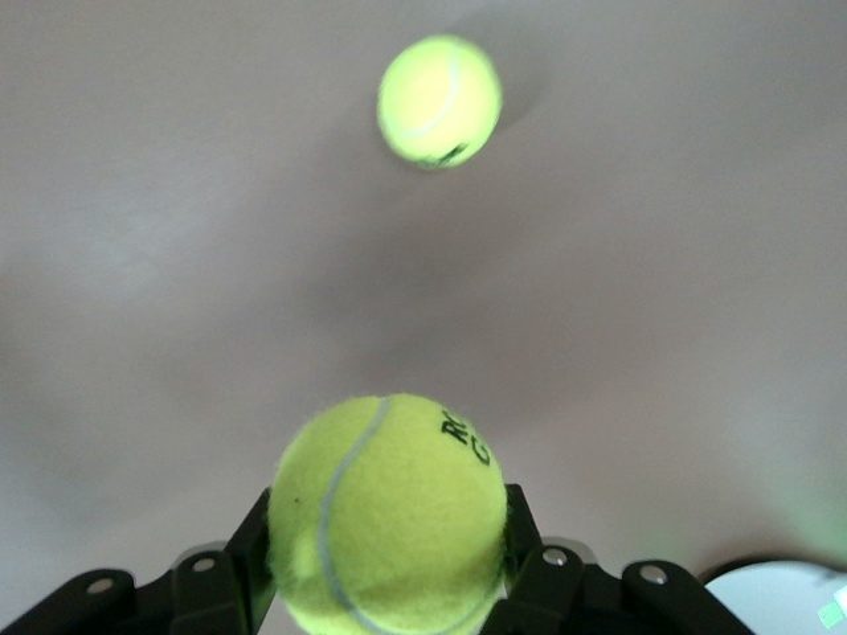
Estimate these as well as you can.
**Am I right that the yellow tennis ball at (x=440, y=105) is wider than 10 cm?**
No.

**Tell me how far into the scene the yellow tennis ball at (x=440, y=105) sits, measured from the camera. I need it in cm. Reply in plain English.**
It's about 26.5 cm away.

